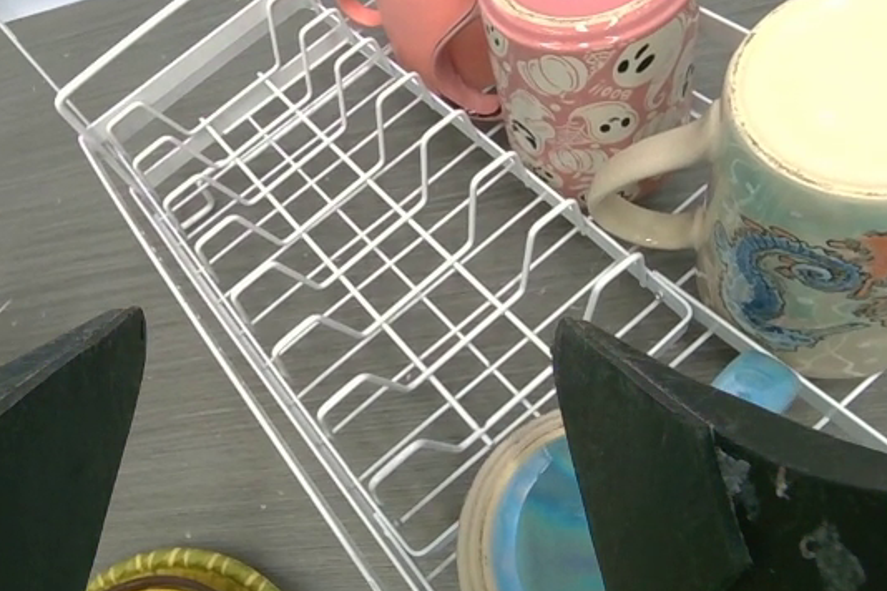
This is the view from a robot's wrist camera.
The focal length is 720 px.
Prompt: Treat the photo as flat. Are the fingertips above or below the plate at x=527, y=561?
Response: In the photo, the fingertips are above the plate at x=527, y=561.

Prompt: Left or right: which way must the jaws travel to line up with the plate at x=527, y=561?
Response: The answer is right.

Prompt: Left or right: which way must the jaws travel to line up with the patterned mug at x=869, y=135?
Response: The answer is right.

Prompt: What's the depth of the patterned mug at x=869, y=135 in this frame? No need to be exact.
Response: Maybe 18 centimetres.

